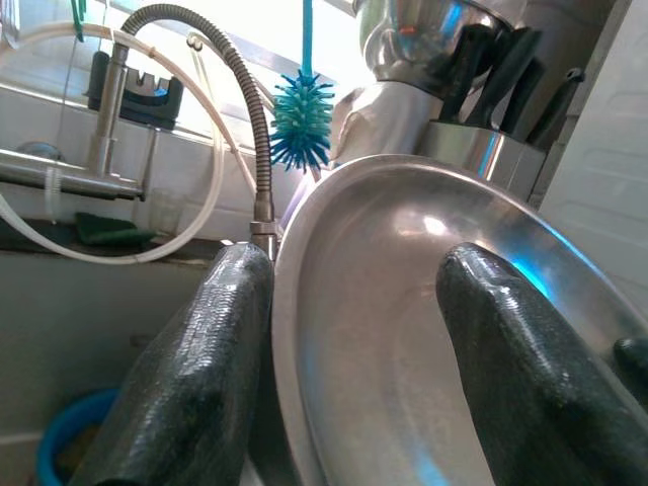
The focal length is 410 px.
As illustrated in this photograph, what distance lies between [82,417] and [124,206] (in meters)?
0.231

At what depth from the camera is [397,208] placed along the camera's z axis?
0.589 ft

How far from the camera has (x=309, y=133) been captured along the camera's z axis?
1.210ft

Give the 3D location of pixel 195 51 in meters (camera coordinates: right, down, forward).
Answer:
(-0.137, -0.202, 0.421)

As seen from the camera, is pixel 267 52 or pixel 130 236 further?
pixel 267 52

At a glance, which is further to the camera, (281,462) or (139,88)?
(139,88)

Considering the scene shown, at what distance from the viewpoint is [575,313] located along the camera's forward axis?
198 mm

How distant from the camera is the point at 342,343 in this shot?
0.441 ft

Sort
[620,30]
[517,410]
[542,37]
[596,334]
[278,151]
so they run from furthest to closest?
[620,30] > [542,37] > [278,151] > [596,334] > [517,410]

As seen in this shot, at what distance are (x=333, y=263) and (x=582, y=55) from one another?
489 mm

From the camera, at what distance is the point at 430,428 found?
12.8 cm

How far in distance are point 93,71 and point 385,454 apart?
454mm

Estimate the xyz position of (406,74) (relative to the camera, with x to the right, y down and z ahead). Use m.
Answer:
(0.096, -0.202, 0.481)

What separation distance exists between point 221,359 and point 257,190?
295 mm

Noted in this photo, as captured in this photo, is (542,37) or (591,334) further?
(542,37)

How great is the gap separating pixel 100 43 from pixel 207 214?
0.667ft

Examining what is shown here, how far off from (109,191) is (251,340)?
40.1 centimetres

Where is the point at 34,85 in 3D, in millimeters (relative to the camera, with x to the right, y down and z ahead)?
(-289, -157, 399)

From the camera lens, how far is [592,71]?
1.547 feet

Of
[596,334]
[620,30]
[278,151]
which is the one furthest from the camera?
[620,30]

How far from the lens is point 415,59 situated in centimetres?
47.4

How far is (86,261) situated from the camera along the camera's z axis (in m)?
0.408

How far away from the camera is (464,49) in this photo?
1.417ft
